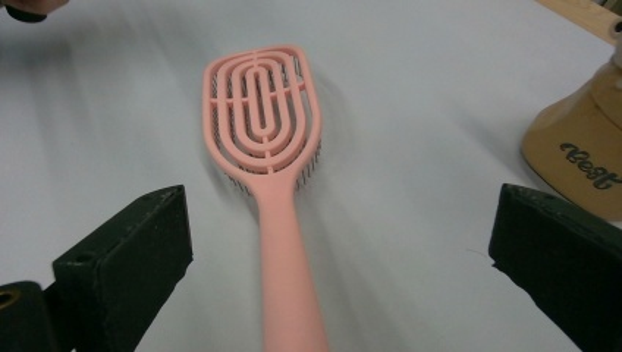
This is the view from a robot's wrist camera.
| deeper object, the surface at x=72, y=88 vs the cup seen at x=578, y=160 | surface at x=72, y=88 |
| distance from camera to the handle seen at x=283, y=242 (centimeters) | 16.1 |
| the surface at x=609, y=195 range from camera (centimeters) | 18.0 |
| 3D distance between the handle seen at x=283, y=242 and the cup seen at x=578, y=160 (centimeters) | 17.5 |
